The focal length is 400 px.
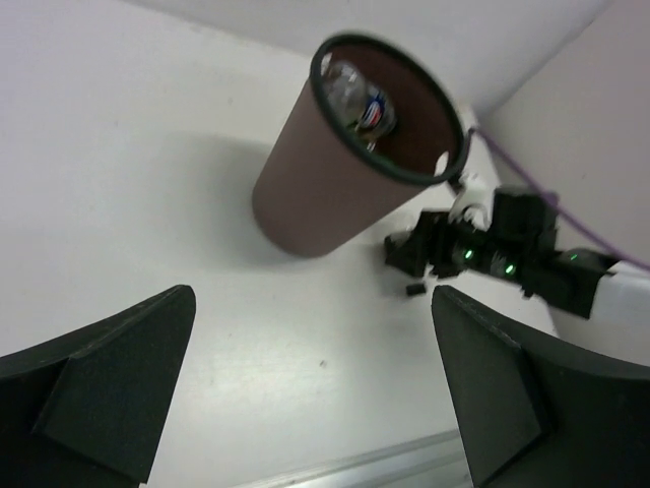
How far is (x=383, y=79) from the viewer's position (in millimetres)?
477

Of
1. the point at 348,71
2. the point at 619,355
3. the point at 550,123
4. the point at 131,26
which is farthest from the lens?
the point at 550,123

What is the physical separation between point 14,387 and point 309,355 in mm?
459

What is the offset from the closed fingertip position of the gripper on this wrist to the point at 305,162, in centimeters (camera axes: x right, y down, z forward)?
(-1.7, -10.6, 26.0)

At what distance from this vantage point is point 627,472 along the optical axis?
57 millimetres

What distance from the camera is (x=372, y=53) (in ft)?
1.471

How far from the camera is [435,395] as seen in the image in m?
0.578

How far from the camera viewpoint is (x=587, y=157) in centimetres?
80.4

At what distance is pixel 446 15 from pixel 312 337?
2.093 feet

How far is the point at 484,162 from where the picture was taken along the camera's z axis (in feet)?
2.915

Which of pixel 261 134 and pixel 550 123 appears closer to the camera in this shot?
pixel 261 134

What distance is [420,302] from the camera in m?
0.634

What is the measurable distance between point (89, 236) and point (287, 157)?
0.240 meters

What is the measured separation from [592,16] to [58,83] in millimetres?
961

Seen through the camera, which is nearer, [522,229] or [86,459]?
[86,459]

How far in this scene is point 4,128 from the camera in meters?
0.442

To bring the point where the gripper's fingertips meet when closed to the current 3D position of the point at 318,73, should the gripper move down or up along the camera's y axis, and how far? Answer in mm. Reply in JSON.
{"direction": "up", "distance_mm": 175}

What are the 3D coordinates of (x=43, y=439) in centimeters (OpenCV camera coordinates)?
(-5.2, 3.5, 7.2)

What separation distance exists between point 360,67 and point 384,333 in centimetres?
35.7

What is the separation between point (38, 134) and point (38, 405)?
506mm

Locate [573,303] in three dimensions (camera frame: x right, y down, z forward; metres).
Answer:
(0.254, 0.056, 0.407)

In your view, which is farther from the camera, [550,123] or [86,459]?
[550,123]

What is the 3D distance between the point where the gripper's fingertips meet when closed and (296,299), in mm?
387

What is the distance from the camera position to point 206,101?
0.588 m

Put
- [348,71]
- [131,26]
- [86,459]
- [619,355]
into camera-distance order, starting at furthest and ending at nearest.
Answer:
[619,355]
[131,26]
[348,71]
[86,459]

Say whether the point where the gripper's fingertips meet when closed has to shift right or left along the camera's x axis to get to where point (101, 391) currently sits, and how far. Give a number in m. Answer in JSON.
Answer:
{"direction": "left", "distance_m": 0.046}

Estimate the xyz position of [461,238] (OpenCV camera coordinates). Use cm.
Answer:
(17.2, -1.4, 51.1)
